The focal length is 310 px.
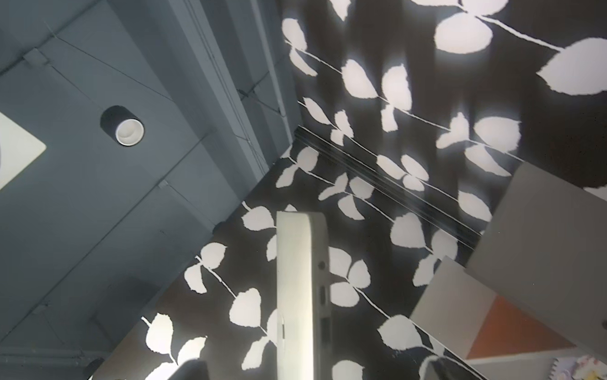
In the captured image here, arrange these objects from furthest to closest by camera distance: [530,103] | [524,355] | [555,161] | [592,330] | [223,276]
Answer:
[223,276] → [555,161] → [530,103] → [524,355] → [592,330]

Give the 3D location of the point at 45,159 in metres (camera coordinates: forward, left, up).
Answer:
(2.197, 1.789, 0.195)

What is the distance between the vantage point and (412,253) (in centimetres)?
83.3

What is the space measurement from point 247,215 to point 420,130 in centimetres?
54.6

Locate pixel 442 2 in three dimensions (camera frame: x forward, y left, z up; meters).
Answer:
(0.441, -0.201, 0.251)

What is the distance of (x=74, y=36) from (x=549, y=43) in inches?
99.26

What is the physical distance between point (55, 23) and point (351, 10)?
2196 mm

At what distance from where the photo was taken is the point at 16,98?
1.94 meters

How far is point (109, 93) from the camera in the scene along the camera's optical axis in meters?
2.32

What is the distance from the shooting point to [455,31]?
0.46 meters

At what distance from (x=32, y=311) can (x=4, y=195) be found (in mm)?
1070

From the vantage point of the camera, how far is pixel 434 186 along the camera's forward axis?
30.60 inches

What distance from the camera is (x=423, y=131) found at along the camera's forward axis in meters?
0.66

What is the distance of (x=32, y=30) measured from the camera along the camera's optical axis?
1.88 m

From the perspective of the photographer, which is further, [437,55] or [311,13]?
[311,13]

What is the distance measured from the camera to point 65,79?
2071mm

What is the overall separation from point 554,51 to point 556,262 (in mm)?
263

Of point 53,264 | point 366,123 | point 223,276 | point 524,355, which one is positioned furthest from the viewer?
point 53,264

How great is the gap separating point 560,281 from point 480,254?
73 mm

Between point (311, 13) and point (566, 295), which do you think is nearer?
point (566, 295)

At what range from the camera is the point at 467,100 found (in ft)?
1.74

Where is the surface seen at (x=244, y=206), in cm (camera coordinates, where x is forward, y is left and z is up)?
(96.1, 18.1, -5.0)

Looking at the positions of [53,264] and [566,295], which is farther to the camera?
[53,264]
